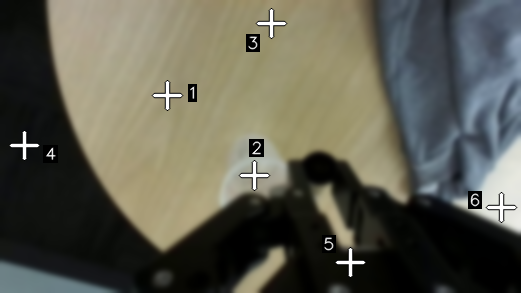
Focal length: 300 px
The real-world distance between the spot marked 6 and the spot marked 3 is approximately 55.3 cm.
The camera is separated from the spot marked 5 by 8.5 cm.
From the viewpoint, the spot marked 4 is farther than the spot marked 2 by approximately 72.0 cm.
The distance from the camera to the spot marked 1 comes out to 38.6 cm.
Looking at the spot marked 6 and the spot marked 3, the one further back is the spot marked 6.
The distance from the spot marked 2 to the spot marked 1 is 15.8 cm.
